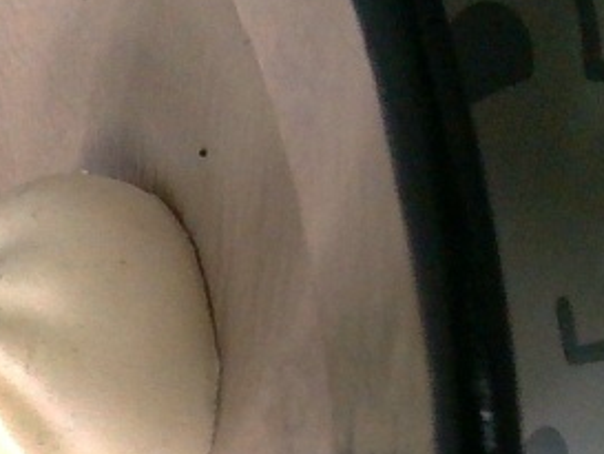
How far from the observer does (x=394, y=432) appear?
79 millimetres

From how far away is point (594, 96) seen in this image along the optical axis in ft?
0.329

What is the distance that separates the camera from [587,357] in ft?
0.340

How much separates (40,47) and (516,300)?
4.28 inches

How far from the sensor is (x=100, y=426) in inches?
4.71

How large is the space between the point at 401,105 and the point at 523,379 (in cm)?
5.9

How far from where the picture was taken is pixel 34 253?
0.412ft

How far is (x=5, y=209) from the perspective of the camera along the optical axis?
133 millimetres

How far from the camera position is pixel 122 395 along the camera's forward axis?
0.397ft

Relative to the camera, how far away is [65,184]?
0.135 meters

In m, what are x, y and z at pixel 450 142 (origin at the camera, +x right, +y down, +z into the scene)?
(0.010, -0.006, 0.063)

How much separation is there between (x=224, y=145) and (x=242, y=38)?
0.016 metres

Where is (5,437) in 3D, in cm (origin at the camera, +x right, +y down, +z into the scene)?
(-4.2, 3.0, 11.9)

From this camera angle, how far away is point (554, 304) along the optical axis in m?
0.107

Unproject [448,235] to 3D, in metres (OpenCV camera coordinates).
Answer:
(0.010, 0.001, 0.062)

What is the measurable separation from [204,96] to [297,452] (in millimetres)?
52

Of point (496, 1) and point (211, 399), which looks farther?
point (211, 399)

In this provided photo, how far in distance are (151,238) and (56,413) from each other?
30 millimetres

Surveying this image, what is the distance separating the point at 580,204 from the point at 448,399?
48 mm
